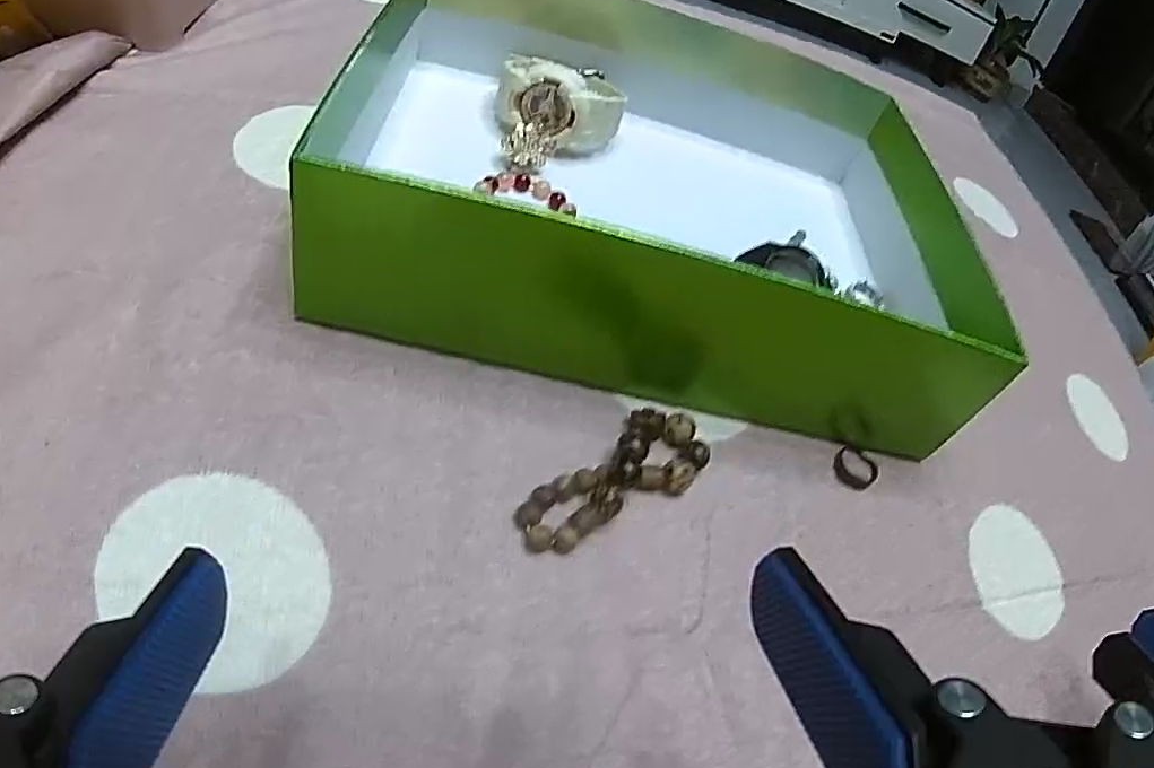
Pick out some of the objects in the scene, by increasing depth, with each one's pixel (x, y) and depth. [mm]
1. brown bead bracelet: [605, 487], 220 mm
2. black wristwatch: [791, 260], 284 mm

